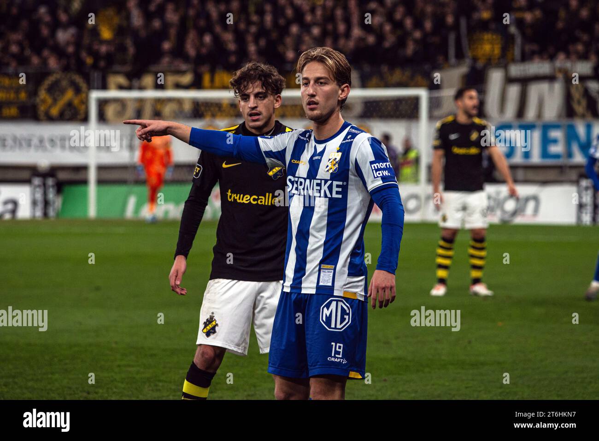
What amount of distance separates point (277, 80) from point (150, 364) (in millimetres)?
2577

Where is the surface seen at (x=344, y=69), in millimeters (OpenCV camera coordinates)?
(187, -622, 3617)

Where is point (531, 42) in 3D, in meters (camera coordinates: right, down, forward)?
(5.96, -4.57, 22.58)

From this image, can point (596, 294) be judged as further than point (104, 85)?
No

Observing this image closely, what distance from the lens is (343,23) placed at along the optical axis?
23.9 metres

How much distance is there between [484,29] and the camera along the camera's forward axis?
73.0 ft

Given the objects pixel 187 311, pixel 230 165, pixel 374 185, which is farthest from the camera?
pixel 187 311

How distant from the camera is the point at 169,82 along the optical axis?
72.1 ft

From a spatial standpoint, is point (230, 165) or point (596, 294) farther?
point (596, 294)

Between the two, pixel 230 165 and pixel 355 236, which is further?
pixel 230 165

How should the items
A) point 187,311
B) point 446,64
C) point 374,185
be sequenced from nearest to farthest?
point 374,185, point 187,311, point 446,64

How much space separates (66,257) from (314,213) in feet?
33.3

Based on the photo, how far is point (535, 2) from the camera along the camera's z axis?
78.6 feet

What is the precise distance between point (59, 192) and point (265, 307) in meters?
18.0

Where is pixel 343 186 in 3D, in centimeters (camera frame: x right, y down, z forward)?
(18, -14, 361)

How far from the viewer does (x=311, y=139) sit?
3.71m

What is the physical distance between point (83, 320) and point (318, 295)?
4.91 metres

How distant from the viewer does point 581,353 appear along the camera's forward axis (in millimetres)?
6574

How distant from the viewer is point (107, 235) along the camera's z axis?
16.4 metres

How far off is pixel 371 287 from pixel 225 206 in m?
1.50

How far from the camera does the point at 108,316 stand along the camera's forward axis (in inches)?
325

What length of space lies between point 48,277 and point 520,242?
8.24m

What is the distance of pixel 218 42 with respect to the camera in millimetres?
24047
